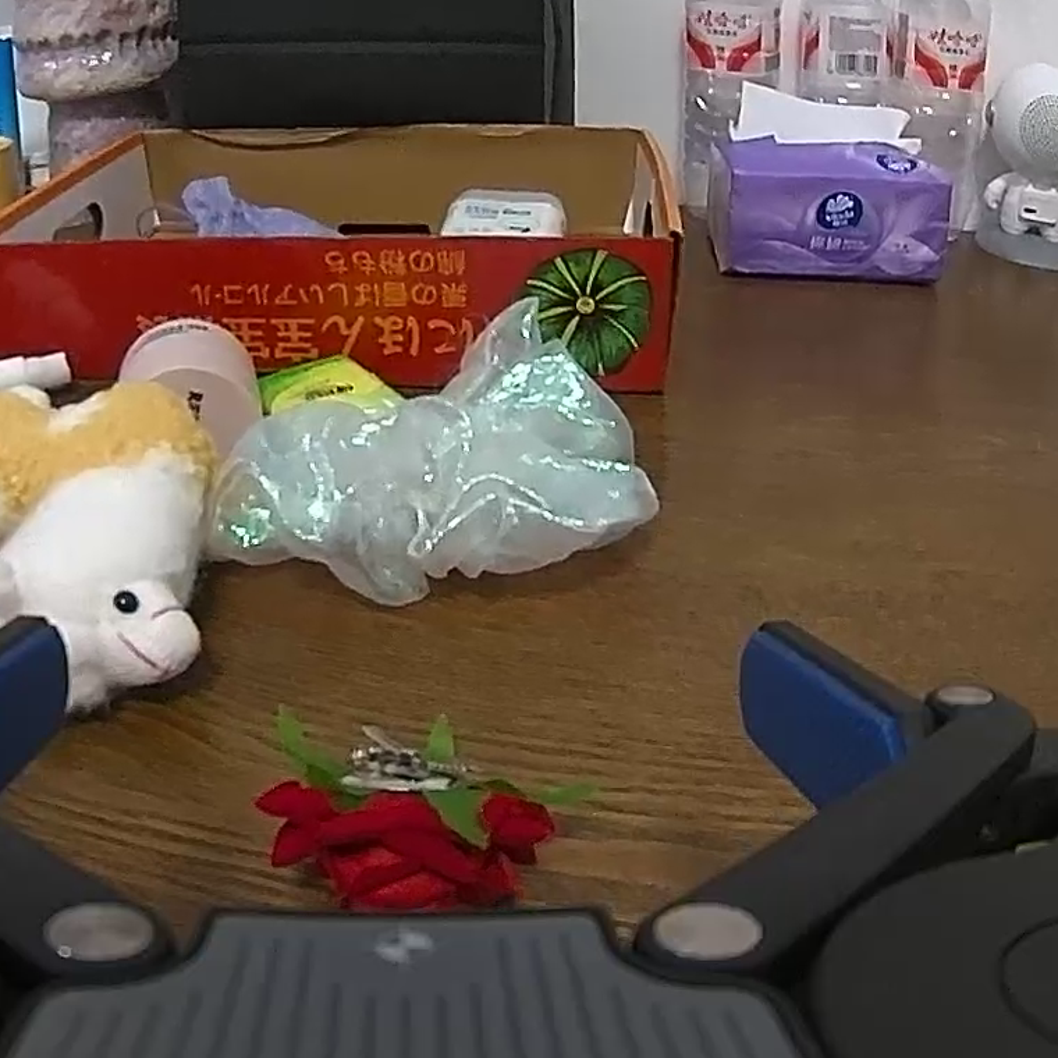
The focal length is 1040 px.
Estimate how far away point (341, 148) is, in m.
0.65
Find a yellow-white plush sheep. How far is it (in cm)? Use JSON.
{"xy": [88, 522], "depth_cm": 28.1}
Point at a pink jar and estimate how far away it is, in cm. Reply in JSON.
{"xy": [192, 369], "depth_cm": 35.7}
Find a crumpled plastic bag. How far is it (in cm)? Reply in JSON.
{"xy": [436, 480], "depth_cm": 30.3}
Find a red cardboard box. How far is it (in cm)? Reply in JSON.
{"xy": [325, 306], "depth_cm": 44.9}
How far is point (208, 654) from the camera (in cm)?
30.1
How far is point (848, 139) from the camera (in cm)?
58.5
